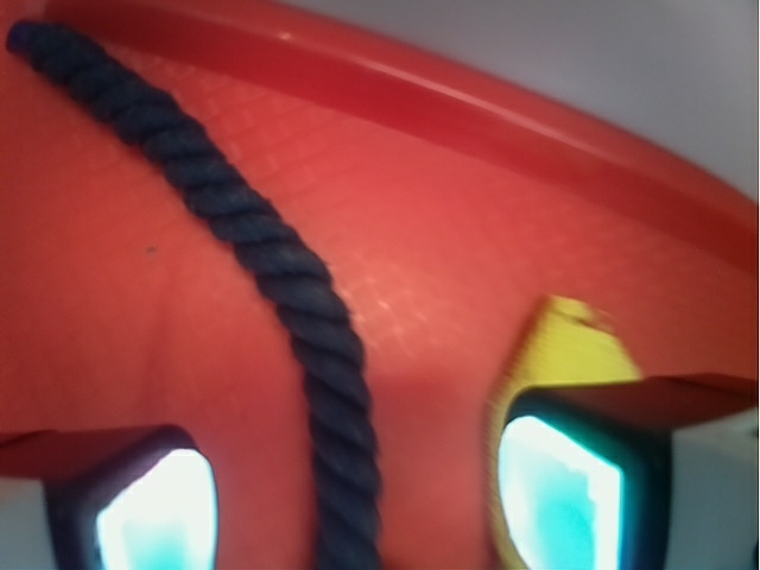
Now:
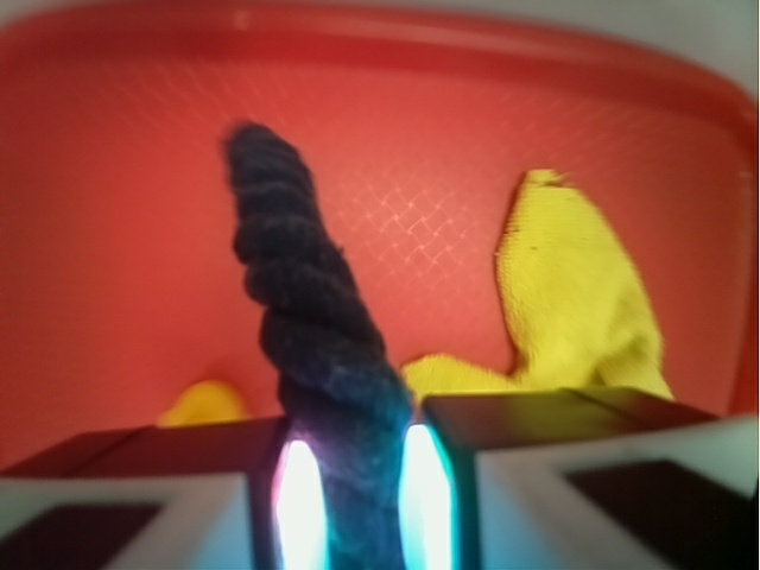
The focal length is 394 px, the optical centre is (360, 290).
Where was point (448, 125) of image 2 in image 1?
[456, 212]
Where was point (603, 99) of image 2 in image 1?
[653, 228]
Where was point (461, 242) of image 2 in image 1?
[444, 375]
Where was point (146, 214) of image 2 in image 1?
out of view
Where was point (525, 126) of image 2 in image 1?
[555, 238]
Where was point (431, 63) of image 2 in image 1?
[450, 129]
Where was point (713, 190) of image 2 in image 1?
[757, 366]
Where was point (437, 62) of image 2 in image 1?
[458, 130]
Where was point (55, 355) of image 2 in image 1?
out of view
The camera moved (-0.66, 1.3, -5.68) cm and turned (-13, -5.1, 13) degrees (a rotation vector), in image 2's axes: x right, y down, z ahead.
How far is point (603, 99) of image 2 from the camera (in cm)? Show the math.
Same point in image 1: (653, 228)
Lens distortion: too large to triangulate
Depth by eye ≈ 16.9 cm
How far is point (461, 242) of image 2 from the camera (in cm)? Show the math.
Same point in image 1: (444, 375)
Lens distortion: small
Corrected for the turn = (444, 375) rotated by (13, 5.1, -13) degrees = (487, 261)
Disparity in x = 487 − 461 = 26 px
Pixels from centre = 487 − 360 = 127 px
Depth = (focal length × move right − pixels from centre × move ahead) ÷ disparity = (394 × (-0.66) − 127 × (-5.68)) ÷ 26 = (-260.04 − (-721.36)) ÷ 26 = 461.32 ÷ 26 = 17.7 cm
